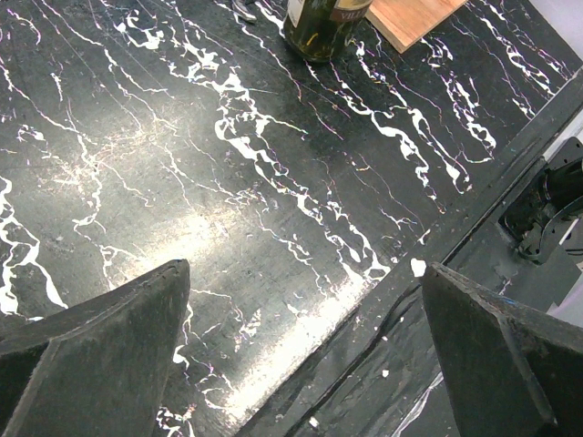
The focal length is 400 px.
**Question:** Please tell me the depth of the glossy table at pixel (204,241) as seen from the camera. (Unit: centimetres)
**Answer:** 33.9

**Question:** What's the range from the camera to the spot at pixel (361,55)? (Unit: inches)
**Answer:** 17.8

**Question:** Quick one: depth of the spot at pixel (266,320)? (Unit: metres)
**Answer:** 0.334

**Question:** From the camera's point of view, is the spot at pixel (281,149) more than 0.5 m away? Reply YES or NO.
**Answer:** NO

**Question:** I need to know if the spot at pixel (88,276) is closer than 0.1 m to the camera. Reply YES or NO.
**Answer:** NO

